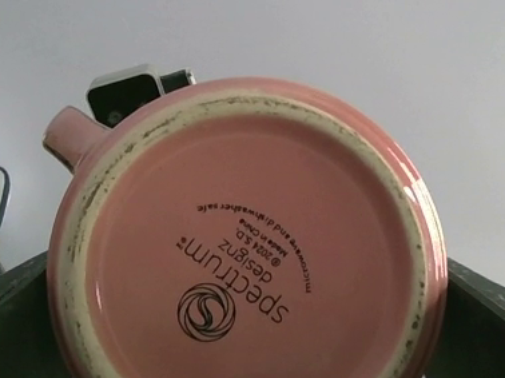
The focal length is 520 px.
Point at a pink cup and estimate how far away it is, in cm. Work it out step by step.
Location: (247, 265)
Endpoints: (50, 285), (445, 273)
Size in the image = sqrt((445 - 50)^2 + (285 - 273)^2) = 395 px
True size ≈ 8.0 cm
Depth = focal length * true size / size in the image = 520 * 8.0 / 395 = 10.5 cm
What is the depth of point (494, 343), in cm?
9.2
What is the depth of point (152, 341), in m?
0.105
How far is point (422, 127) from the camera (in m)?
0.769
